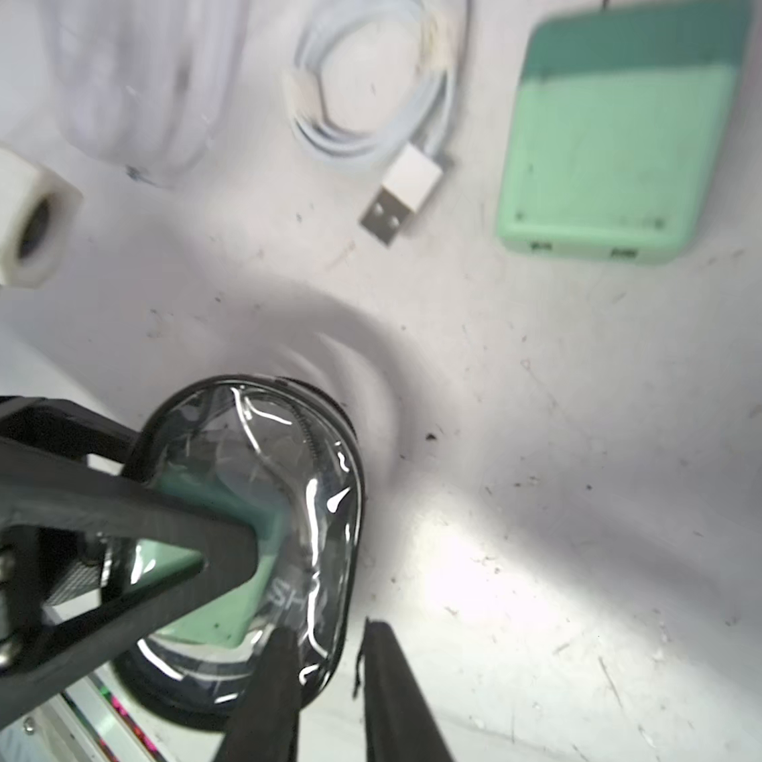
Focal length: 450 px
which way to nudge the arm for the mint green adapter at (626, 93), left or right Right
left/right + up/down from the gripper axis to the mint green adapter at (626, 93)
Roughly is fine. Right by 6cm and up by 10cm
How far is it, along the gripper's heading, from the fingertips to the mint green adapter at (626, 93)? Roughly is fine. 5cm
